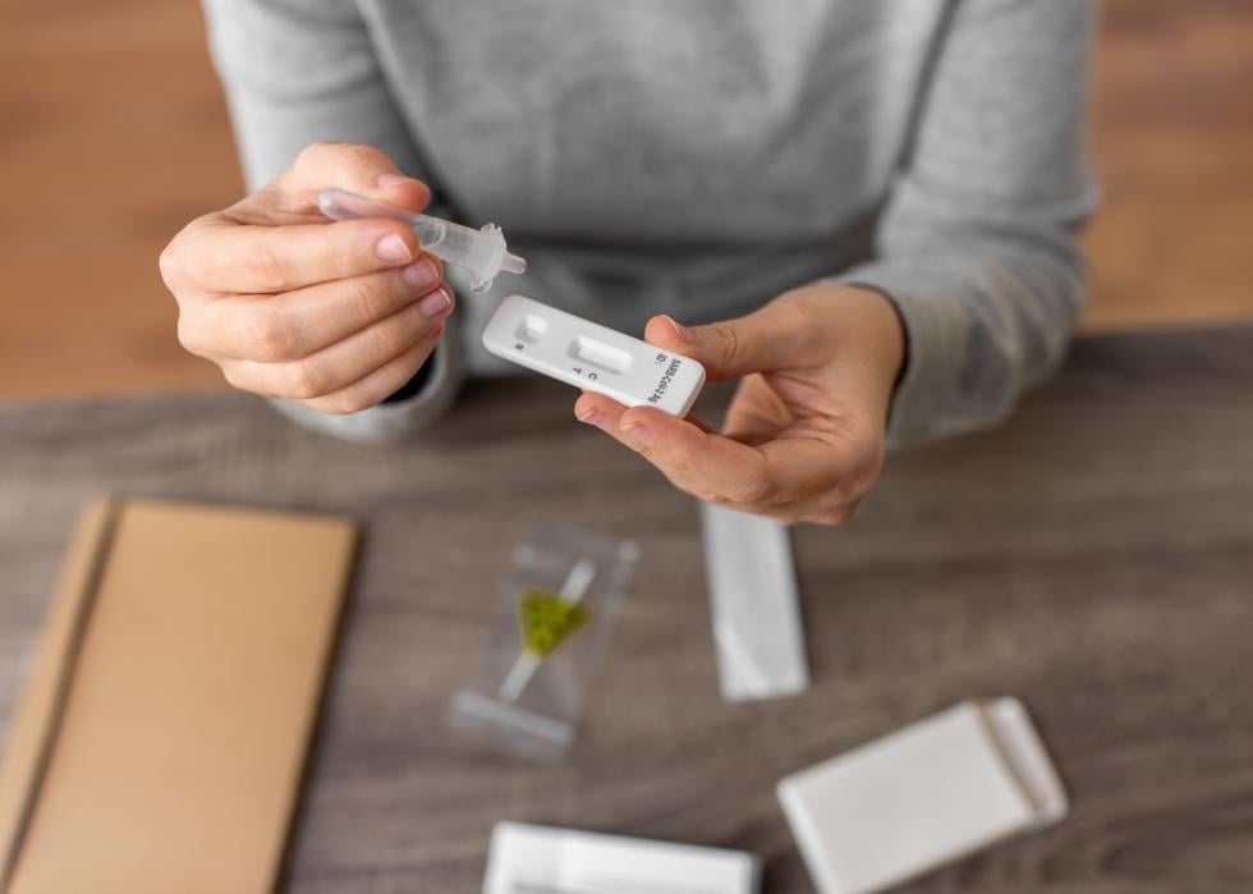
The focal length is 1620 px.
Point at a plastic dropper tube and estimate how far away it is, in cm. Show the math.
Position in the image: (435, 235)
Edge pixels: (320, 195), (524, 269)
Size in pixels = sqrt((524 - 320)**2 + (269 - 195)**2) = 217 px
Real size ~ 6.5 cm
Depth = focal length * real size / size in pixels = 1620 * 6.5 / 217 = 48.5 cm
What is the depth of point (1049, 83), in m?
0.625
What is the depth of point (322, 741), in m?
0.598
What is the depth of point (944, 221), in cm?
66.1
